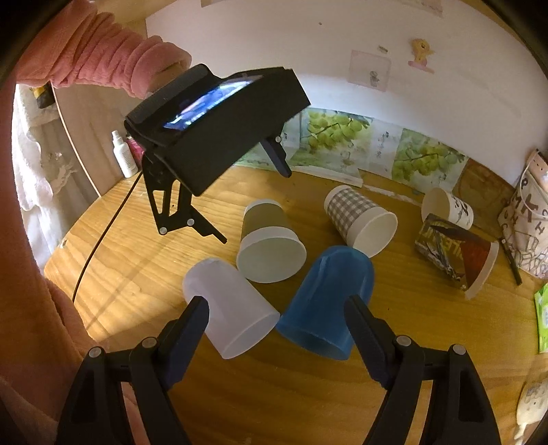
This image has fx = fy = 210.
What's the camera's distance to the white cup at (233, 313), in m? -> 0.162 m
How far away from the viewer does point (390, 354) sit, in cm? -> 6.6 cm
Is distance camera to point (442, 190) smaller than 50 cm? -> Yes
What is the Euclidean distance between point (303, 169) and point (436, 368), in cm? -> 37.3 cm
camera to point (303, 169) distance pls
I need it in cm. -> 37.8 cm
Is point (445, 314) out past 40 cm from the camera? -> No
